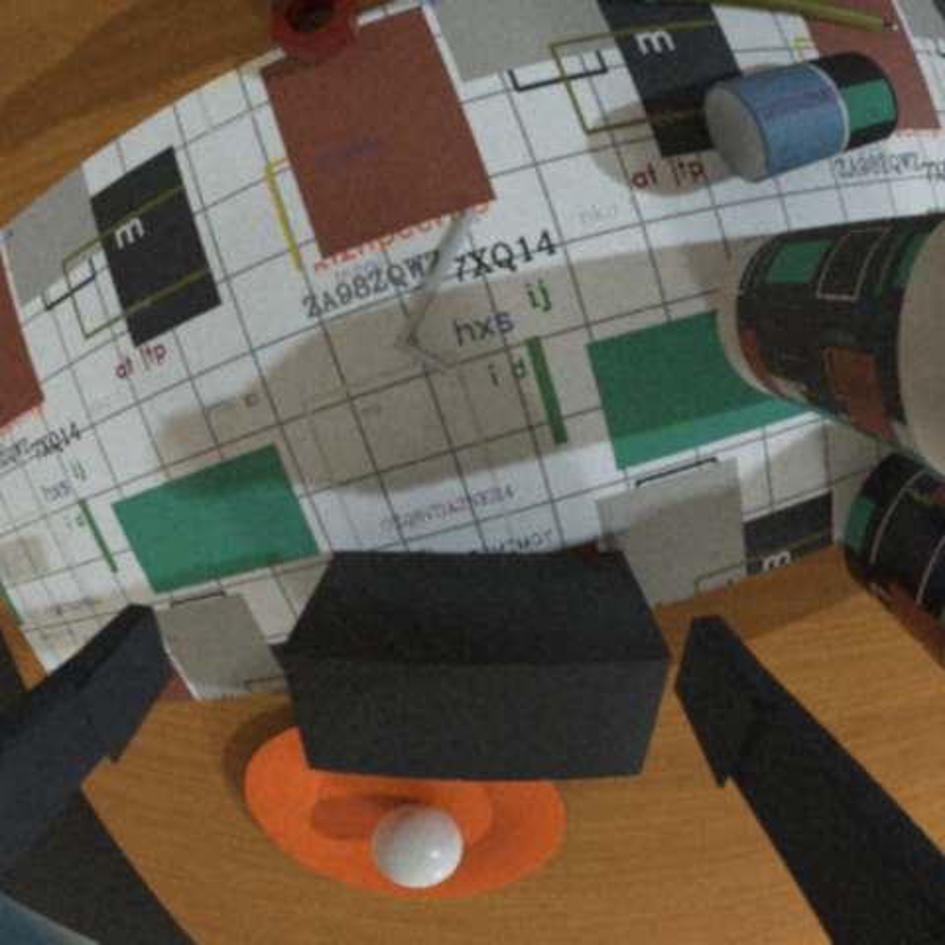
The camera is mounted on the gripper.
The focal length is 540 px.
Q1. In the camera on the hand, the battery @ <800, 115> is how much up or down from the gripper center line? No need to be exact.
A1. up 13 centimeters

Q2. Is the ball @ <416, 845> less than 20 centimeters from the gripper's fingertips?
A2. yes

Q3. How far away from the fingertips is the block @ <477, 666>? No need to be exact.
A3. 4 centimeters

